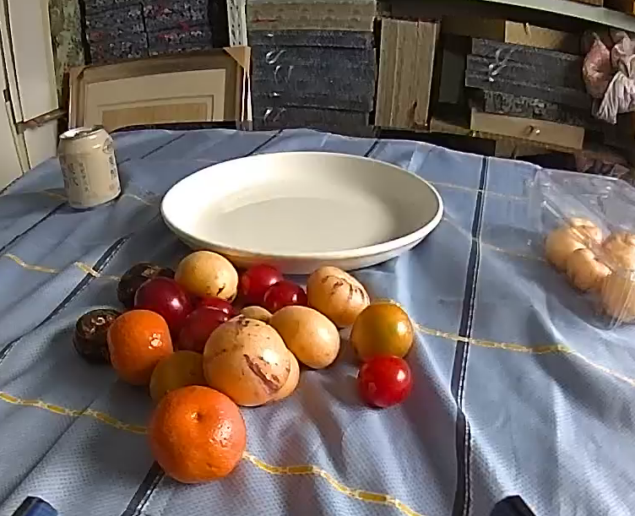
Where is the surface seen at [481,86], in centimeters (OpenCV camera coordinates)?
(48.4, -51.9, 142.9)

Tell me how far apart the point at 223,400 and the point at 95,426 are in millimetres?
90

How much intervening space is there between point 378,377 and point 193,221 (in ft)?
0.890

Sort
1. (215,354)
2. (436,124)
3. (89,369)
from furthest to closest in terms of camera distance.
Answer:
(436,124) → (89,369) → (215,354)

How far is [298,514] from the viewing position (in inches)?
8.80

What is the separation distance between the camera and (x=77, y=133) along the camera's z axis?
551mm

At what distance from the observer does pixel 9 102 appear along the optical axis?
1.457m

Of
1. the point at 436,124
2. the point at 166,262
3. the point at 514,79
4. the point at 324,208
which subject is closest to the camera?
the point at 166,262

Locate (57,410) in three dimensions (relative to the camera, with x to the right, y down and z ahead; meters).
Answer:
(-0.160, 0.090, 0.281)

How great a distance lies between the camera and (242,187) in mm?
558

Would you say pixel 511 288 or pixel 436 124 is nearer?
pixel 511 288

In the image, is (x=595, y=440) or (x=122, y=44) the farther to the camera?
(x=122, y=44)

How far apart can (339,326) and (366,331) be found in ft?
0.113

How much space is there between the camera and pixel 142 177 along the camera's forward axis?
64.9 cm

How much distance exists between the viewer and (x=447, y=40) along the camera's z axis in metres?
1.490

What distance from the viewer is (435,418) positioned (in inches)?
10.88

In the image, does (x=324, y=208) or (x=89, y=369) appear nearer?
(x=89, y=369)

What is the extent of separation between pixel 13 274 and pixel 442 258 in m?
0.391

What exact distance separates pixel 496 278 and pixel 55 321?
34.8 centimetres

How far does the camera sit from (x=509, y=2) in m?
1.294

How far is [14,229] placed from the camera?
0.533 meters

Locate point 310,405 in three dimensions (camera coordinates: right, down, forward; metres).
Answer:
(-0.004, 0.084, 0.288)

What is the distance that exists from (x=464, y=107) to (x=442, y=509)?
150.1 cm
